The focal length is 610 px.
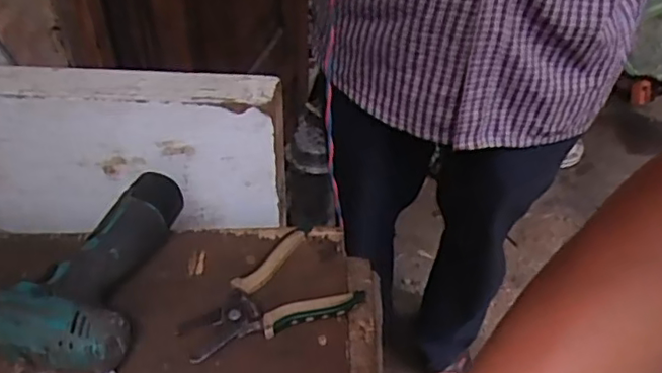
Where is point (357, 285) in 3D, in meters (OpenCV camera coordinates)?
(0.025, 0.094, 0.590)

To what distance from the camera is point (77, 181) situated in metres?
0.665

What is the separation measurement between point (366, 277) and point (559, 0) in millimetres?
339

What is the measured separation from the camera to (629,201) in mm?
352

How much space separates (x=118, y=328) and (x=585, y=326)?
0.341 meters

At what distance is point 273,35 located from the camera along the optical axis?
4.490 feet

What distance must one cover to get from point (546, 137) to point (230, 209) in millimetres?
397

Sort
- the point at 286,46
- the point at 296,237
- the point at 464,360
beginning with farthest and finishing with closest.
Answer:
the point at 286,46 > the point at 464,360 > the point at 296,237

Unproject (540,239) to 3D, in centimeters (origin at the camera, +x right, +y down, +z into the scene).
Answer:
(56.7, 14.4, 168.7)

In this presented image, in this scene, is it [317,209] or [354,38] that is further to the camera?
[317,209]

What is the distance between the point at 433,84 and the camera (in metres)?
0.707

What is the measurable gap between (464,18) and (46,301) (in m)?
0.479

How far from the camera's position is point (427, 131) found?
29.40 inches

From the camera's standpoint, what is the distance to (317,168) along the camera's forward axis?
4.442 feet

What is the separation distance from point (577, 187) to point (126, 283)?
1585 millimetres

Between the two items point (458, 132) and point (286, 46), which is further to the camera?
point (286, 46)

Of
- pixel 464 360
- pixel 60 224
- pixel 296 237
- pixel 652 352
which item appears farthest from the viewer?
pixel 464 360

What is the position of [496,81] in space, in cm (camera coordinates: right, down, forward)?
(18.4, -11.7, 68.6)

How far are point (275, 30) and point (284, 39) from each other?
70 mm

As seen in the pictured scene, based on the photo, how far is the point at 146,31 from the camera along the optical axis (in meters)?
1.024

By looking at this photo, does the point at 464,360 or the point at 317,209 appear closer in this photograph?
the point at 464,360

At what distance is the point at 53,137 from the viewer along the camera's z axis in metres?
0.629

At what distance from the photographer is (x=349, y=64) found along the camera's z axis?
30.80 inches
